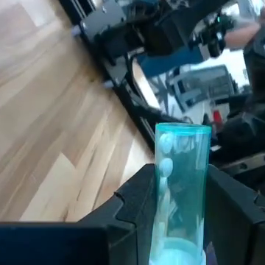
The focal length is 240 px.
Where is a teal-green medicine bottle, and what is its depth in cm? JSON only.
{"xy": [181, 184], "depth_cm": 9.2}
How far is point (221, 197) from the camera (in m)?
0.079
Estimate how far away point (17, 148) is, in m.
0.254
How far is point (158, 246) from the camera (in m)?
0.093
